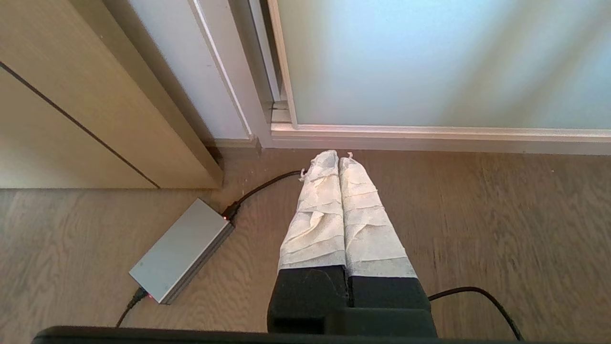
### Tell me how far into the scene point (521, 80) sits, measured from the camera. Give it in mm.
587

### depth from camera for point (238, 290)
Give it in mm.
675

### Can you tell how far point (498, 165) is from the camera (mm)?
777

### How far is point (573, 251) to point (122, 114) (mm)?
938

### Verify: point (184, 28) has smaller depth from the camera than point (573, 251). Yes or no?
yes

### Which has more distance from the camera: point (122, 114) or point (39, 247)?
point (39, 247)

### what is distance between point (521, 80) and point (39, 247)
Give it in mm.
1133

